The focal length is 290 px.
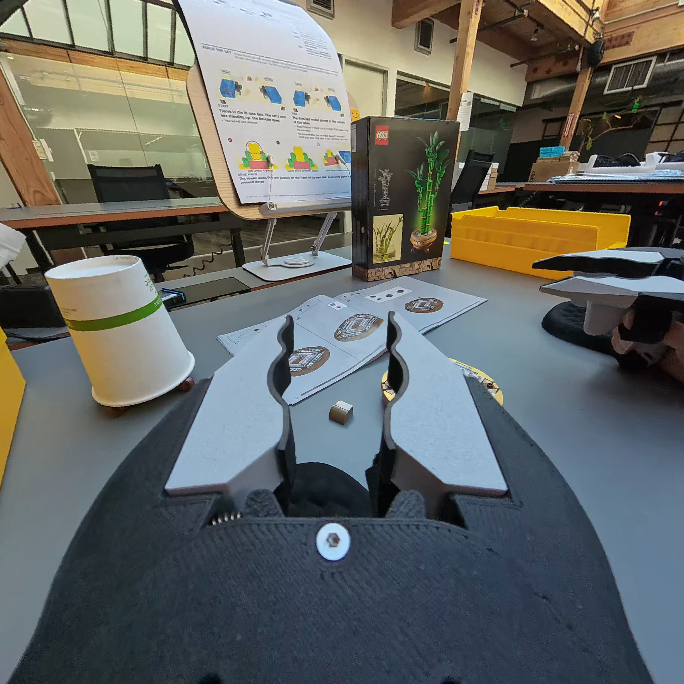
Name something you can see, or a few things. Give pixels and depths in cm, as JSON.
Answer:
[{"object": "stand", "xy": [298, 262], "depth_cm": 65.5}, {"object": "white paper cup", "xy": [118, 329], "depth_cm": 22.7}, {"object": "lego box", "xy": [403, 196], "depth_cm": 52.0}, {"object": "grey desk", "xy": [555, 444], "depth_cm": 22.6}]

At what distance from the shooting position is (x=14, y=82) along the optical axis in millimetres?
2717

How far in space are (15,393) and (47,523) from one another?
162 mm

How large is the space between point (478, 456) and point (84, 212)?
1.90m

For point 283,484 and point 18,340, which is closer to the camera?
point 283,484

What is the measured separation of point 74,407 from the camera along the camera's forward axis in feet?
0.89

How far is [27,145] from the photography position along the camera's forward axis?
1.77 metres

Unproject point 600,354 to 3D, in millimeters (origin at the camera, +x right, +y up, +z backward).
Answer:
(300, -14, -333)

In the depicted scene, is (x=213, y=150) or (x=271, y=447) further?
(x=213, y=150)

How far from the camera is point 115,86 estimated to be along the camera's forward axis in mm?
3091

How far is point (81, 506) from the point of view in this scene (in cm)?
18.9

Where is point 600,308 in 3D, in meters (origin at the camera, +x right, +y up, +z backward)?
(0.233, 0.030, -0.259)

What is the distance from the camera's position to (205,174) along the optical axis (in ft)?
12.13

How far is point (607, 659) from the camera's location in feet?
0.13

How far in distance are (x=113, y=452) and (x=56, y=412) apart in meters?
0.10

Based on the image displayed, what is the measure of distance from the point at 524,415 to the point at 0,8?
486.6cm

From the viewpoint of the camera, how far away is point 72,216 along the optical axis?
124.6cm

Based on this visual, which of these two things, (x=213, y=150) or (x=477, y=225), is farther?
(x=477, y=225)
